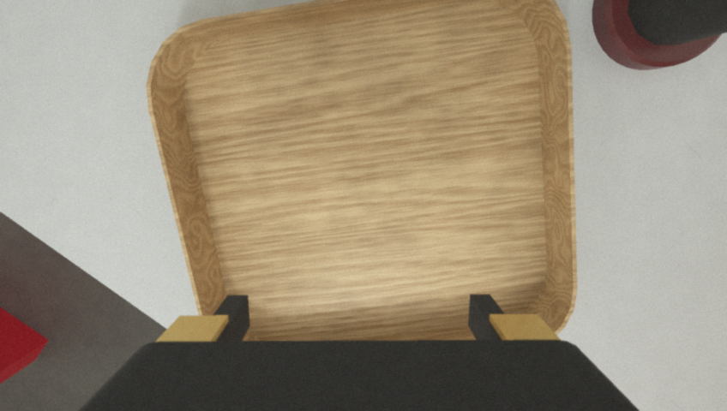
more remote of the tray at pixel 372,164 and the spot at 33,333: The spot at 33,333
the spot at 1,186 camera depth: 33.4 cm
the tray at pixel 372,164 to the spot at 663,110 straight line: 23.1 cm
